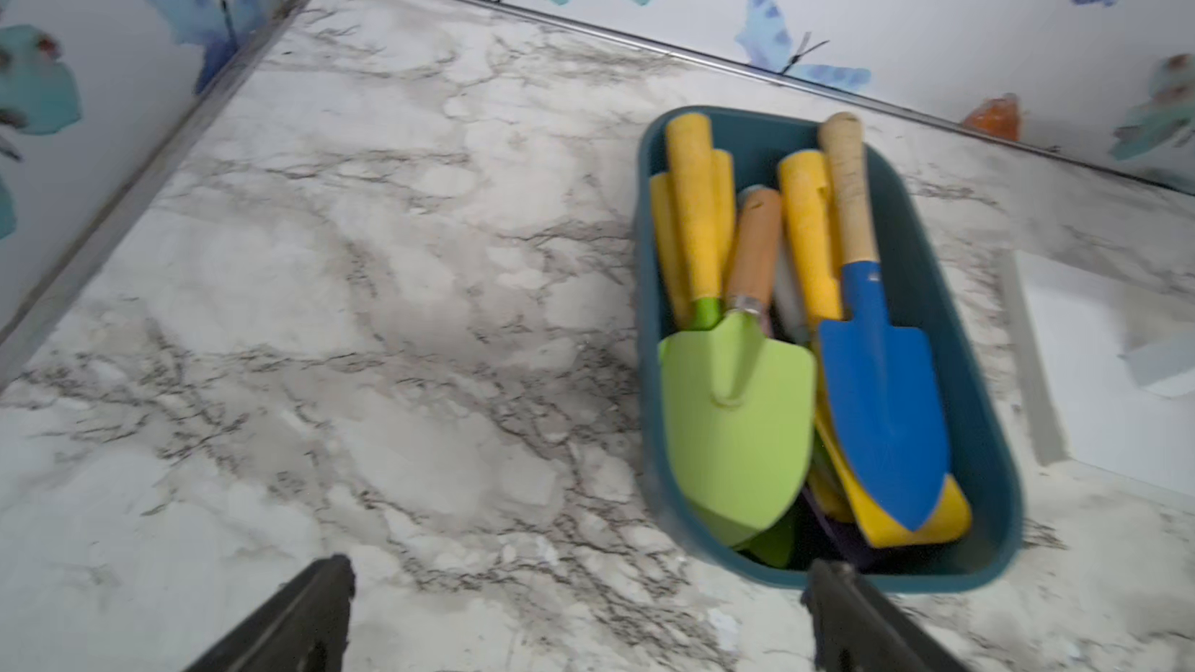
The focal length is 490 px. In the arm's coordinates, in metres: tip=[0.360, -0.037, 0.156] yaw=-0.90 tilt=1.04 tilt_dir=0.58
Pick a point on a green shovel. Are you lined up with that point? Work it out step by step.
Green shovel: at (734, 424)
Spot straight below the gripper: (529, 615)
Offset right in the picture ≈ 0.085 m
Offset up in the picture ≈ 0.069 m
Picture right, in the arm's axes = (cos(yaw), sin(yaw)) = (cos(-0.90), sin(-0.90)) = (0.622, -0.783)
Picture up, in the arm's axes = (-sin(yaw), cos(yaw)) = (0.783, 0.622)
Move = offset right * picture right + offset up * picture up = 0.085 * (0.622, -0.783) + 0.069 * (0.783, 0.622) = (0.107, -0.024) m
Goal = tip + move = (0.360, -0.037) + (0.107, -0.024) = (0.467, -0.061) m
Distance to move = sqrt(0.107^2 + (-0.024)^2) = 0.110 m
Lined up (within 0.02 m)? 0.110 >= 0.02, so no
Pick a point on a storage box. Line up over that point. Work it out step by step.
Storage box: at (943, 577)
Spot straight below the gripper: (529, 615)
Offset right in the picture ≈ 0.155 m
Offset up in the picture ≈ 0.011 m
Picture right, in the arm's axes = (cos(yaw), sin(yaw)) = (cos(-0.90), sin(-0.90)) = (0.622, -0.783)
Picture up, in the arm's axes = (-sin(yaw), cos(yaw)) = (0.783, 0.622)
Move = offset right * picture right + offset up * picture up = 0.155 * (0.622, -0.783) + 0.011 * (0.783, 0.622) = (0.105, -0.115) m
Goal = tip + move = (0.360, -0.037) + (0.105, -0.115) = (0.465, -0.152) m
Distance to move = sqrt(0.105^2 + (-0.115)^2) = 0.156 m
Lined up to begin with (within 0.02 m)? 0.156 >= 0.02, so no
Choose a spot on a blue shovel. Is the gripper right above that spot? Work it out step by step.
Blue shovel: at (881, 409)
Spot straight below the gripper: (529, 615)
Offset right in the picture ≈ 0.162 m
Offset up in the picture ≈ 0.080 m
Picture right, in the arm's axes = (cos(yaw), sin(yaw)) = (cos(-0.90), sin(-0.90)) = (0.622, -0.783)
Picture up, in the arm's axes = (-sin(yaw), cos(yaw)) = (0.783, 0.622)
Move = offset right * picture right + offset up * picture up = 0.162 * (0.622, -0.783) + 0.080 * (0.783, 0.622) = (0.163, -0.077) m
Goal = tip + move = (0.360, -0.037) + (0.163, -0.077) = (0.523, -0.114) m
Distance to move = sqrt(0.163^2 + (-0.077)^2) = 0.180 m
Lined up (within 0.02 m)? 0.180 >= 0.02, so no
